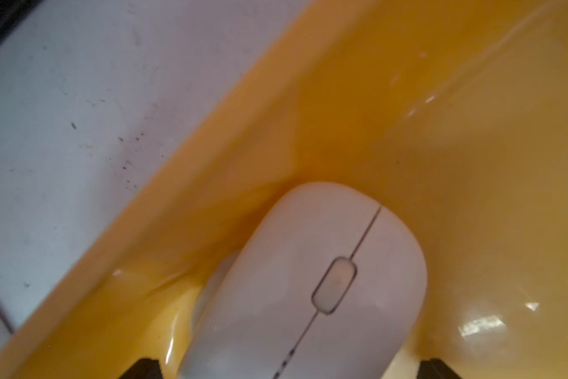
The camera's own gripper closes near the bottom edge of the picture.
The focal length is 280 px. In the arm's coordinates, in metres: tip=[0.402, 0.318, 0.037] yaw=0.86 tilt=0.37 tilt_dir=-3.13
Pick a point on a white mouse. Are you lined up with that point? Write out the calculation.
White mouse: pixel (309, 316)
Spot straight below the gripper: (296, 376)
Offset right in the picture ≈ 0.005 m
Offset up in the picture ≈ 0.026 m
Picture right, in the arm's axes = (cos(yaw), sin(yaw)) = (cos(0.86), sin(0.86)) = (0.652, 0.758)
Picture up, in the arm's axes = (-sin(yaw), cos(yaw)) = (-0.758, 0.652)
Move = offset right · picture right + offset up · picture up = 0.005 · (0.652, 0.758) + 0.026 · (-0.758, 0.652) = (-0.016, 0.021) m
Goal = tip + move = (0.402, 0.318) + (-0.016, 0.021) = (0.386, 0.339) m
Length of the move = √((-0.016)² + 0.021²) = 0.026 m
Lined up (within 0.02 m)? 0.026 ≥ 0.02, so no
